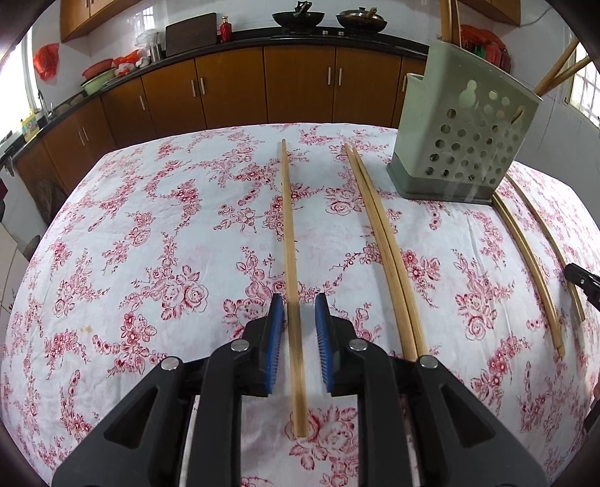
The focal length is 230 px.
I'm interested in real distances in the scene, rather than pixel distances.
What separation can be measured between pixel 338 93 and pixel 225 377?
134.0cm

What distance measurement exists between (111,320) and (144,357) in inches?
1.62

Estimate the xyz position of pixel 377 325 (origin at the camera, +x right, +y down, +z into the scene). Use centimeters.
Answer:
(4.3, 4.6, 11.9)

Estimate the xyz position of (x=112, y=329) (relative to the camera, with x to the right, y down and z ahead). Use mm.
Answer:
(-124, 57, 108)

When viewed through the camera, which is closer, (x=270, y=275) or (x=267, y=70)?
(x=270, y=275)

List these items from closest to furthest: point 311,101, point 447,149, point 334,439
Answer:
point 334,439
point 447,149
point 311,101

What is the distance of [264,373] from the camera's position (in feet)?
0.227

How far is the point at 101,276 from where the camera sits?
13.3 cm

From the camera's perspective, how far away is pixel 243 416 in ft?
0.287

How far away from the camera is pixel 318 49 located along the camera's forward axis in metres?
0.861

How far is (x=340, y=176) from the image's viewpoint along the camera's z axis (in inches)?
8.11

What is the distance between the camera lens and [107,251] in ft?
0.486

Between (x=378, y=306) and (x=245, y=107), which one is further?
(x=245, y=107)

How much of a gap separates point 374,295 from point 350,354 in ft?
0.207

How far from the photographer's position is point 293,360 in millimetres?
108

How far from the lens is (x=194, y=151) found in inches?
9.38

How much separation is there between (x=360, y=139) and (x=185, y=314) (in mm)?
251

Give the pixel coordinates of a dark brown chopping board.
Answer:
[191,38]

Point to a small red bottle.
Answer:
(225,27)
